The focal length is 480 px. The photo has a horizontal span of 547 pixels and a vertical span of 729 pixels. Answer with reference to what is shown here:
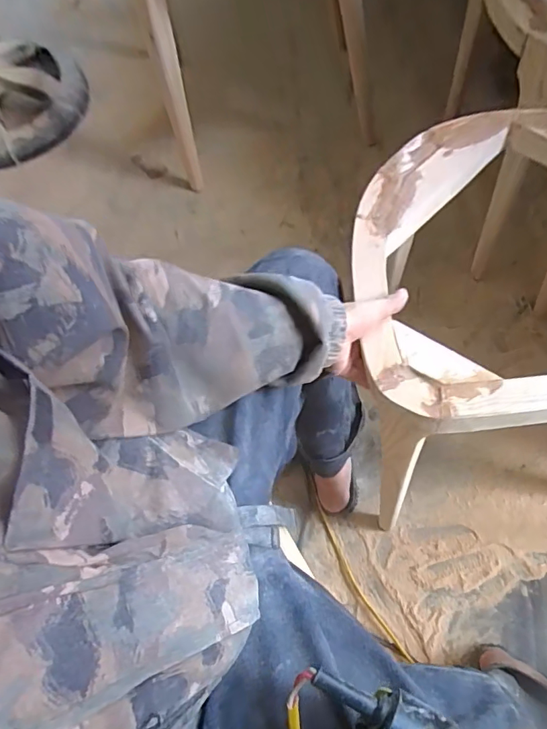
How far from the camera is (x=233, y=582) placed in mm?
359

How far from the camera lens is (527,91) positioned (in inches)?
34.30

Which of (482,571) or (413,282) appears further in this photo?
(413,282)

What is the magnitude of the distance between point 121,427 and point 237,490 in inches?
5.08

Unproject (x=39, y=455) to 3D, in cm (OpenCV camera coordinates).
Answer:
(-11.7, 5.4, 28.1)

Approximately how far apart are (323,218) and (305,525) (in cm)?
83.6

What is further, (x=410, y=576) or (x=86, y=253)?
(x=410, y=576)

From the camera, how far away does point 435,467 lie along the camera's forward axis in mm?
958

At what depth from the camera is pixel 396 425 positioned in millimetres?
591

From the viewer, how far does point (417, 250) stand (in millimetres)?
1326

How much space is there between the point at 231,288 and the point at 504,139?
1.767ft

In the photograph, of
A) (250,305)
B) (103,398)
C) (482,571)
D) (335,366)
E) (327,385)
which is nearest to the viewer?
(103,398)

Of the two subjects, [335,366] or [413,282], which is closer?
[335,366]

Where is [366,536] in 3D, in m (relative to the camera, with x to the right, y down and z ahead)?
(0.190, 0.352, 0.908)

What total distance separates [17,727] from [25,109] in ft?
5.615

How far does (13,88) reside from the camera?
164.5cm

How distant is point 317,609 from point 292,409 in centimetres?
23.0

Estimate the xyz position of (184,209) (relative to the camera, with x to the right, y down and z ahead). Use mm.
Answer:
(-190, -350, 1459)

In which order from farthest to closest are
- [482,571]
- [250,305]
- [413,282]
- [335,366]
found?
1. [413,282]
2. [482,571]
3. [335,366]
4. [250,305]

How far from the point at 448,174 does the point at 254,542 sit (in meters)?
0.586

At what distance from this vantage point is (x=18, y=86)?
165.7cm

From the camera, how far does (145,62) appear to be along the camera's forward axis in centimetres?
167.1

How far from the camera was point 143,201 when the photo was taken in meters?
1.507
